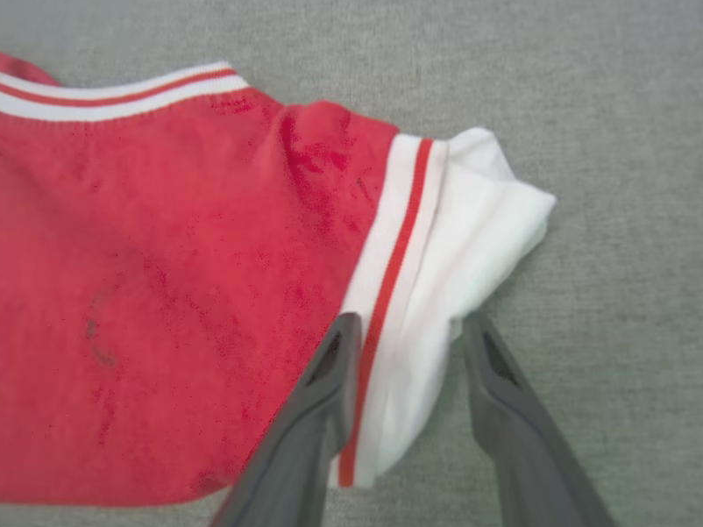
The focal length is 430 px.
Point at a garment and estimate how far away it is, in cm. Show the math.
Pixel: (123, 238)
Edge pixels: (190, 498), (202, 67)
Apparent size = √((202 − 190)² + (498 − 67)²) = 431 px
Real size ≈ 15.6 cm
Depth = focal length × real size / apparent size = 430 × 15.6 / 431 = 15.6 cm
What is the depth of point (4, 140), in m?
0.168
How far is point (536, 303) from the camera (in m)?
0.130
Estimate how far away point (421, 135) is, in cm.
14.9
